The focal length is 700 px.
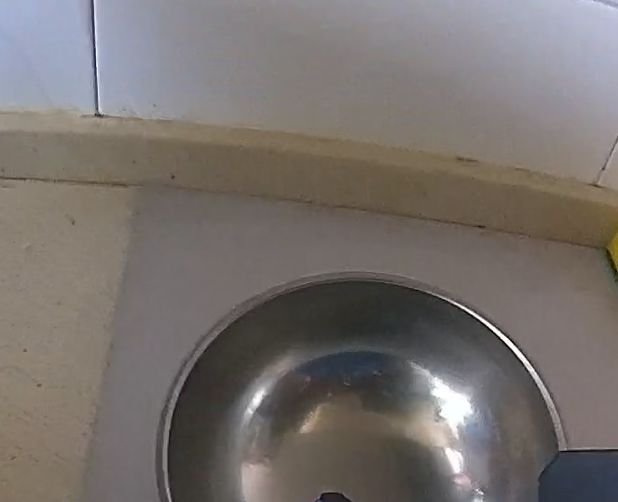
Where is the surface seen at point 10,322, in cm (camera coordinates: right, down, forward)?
(-14.8, 3.5, 32.0)

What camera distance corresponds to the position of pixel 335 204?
0.406 m

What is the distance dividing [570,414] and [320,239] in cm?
16.7

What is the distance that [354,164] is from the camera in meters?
0.390

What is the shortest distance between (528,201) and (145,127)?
0.751 ft

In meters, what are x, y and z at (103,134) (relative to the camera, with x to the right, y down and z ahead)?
(-0.114, -0.068, 0.377)

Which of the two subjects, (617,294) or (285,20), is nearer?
(285,20)

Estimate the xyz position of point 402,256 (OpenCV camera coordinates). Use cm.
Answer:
(5.3, 0.2, 39.1)

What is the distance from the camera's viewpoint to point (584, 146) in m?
0.393

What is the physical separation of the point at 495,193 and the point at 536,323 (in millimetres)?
79

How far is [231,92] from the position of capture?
1.234 ft

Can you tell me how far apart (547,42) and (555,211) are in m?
0.107

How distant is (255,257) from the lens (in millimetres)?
373

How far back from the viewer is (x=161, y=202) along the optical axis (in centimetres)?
39.3

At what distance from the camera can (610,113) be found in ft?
1.230

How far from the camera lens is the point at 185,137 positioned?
0.382 metres

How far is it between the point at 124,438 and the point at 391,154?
218mm

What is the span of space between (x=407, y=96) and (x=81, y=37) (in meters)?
0.179

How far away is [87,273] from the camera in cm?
35.2
